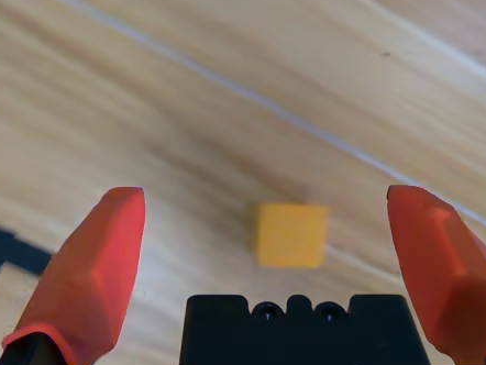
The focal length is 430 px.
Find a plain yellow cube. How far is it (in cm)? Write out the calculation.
Position in the image: (291, 231)
Edges: (256, 234), (325, 236)
Apparent size = √((325 - 256)² + (236 - 234)²) = 69 px
Actual size ≈ 4.2 cm
Distance from the camera = focal length · actual size / apparent size = 430 · 4.2 / 69 = 26.2 cm
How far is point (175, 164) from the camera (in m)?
0.291
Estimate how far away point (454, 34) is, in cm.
30.9
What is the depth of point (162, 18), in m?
0.288
